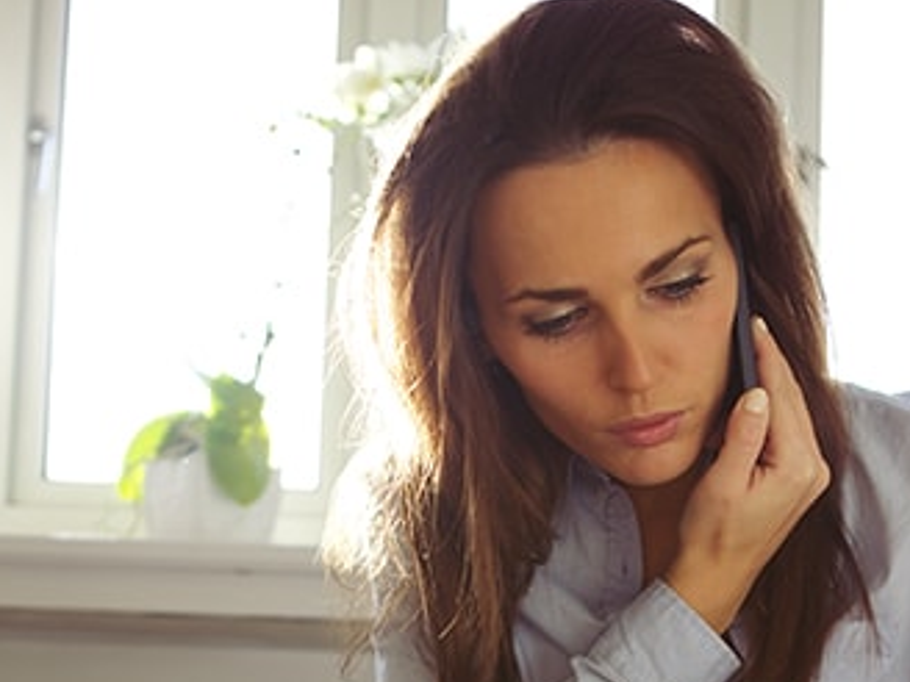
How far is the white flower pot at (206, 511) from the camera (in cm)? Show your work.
Edge pixels: (141, 495), (281, 501)
Actual size ≈ 15.2 cm
Size in the image = √((281 - 141)² + (501 - 495)²) = 140 px
Focal length ≈ 1970 px
Distance from the camera = focal length · actual size / size in the image = 1970 · 15.2 / 140 = 213.9 cm
